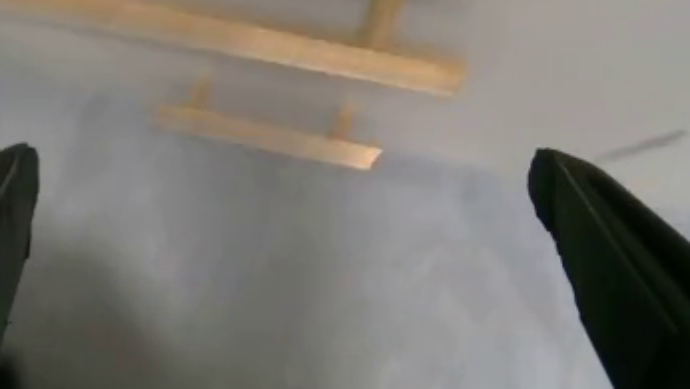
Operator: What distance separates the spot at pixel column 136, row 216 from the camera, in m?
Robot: About 0.591 meters from the camera.
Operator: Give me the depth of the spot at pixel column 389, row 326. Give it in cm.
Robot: The camera is 60.9 centimeters from the spot at pixel column 389, row 326.
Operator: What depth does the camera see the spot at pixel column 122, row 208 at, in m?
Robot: Roughly 0.590 meters from the viewpoint.
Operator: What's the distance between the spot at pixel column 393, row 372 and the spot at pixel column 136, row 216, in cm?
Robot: Approximately 27.5 centimeters.
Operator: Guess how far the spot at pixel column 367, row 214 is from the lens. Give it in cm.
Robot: Roughly 61.2 centimeters.
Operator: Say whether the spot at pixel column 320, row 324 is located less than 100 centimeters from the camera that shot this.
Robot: Yes
